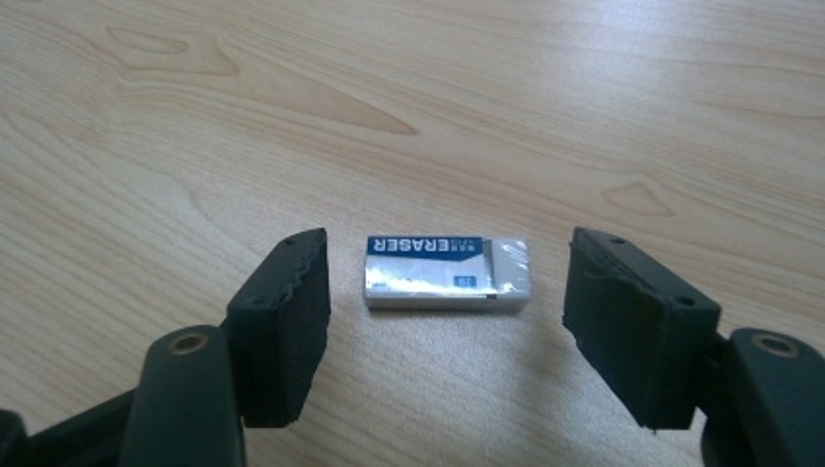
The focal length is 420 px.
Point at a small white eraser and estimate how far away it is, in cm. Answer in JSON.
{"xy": [448, 273], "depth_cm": 10.7}
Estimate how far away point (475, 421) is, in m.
0.106
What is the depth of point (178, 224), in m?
0.129
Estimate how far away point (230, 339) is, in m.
0.067
